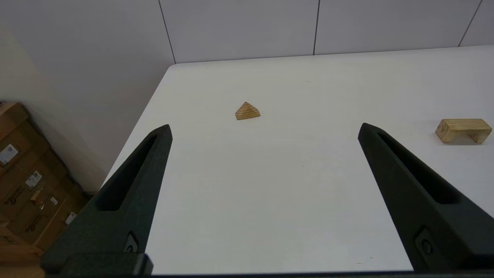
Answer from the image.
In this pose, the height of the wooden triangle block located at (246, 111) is 1.8 centimetres.
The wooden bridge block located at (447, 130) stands 3.8 centimetres high.
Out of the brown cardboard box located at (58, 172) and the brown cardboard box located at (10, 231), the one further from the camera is the brown cardboard box located at (58, 172).
